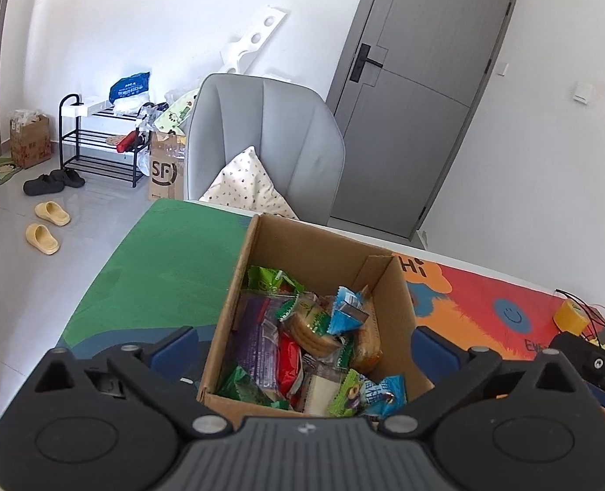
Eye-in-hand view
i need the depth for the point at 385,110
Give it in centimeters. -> 167.3 centimeters.
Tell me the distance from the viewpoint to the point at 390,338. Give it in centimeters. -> 27.6 centimeters.
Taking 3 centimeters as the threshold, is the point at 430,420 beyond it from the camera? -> Yes.
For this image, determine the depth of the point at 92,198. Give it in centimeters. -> 154.1 centimeters.
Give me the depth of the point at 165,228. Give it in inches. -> 16.2 inches.
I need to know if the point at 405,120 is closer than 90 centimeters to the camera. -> No.
